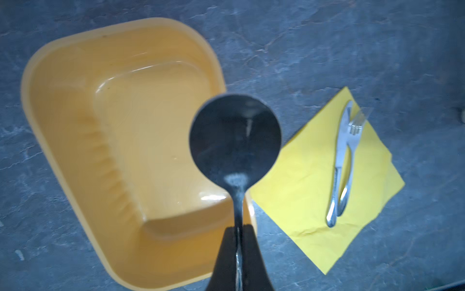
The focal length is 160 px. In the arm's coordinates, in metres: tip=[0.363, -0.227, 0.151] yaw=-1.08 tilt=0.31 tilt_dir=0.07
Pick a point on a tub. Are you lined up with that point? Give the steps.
Tub: pixel (75, 126)
Where the gripper would land: (220, 162)
Gap right in the image ~ -0.151 m
Gap up in the image ~ 0.052 m
Image right, in the arm's axes = (cos(yaw), sin(yaw)) = (cos(-1.08), sin(-1.08)) = (0.471, -0.882)
Image up, in the arm's axes = (-sin(yaw), cos(yaw)) = (0.882, 0.471)
Move = gap right * image right + gap up * image up = -0.151 * (0.471, -0.882) + 0.052 * (0.882, 0.471) = (-0.025, 0.158) m
New position = tip + move = (0.363, -0.227) + (-0.025, 0.158) = (0.338, -0.069) m
Length of the move = sqrt((-0.025)**2 + 0.158**2) = 0.160 m
Lined up (within 0.02 m)? 0.160 >= 0.02, so no
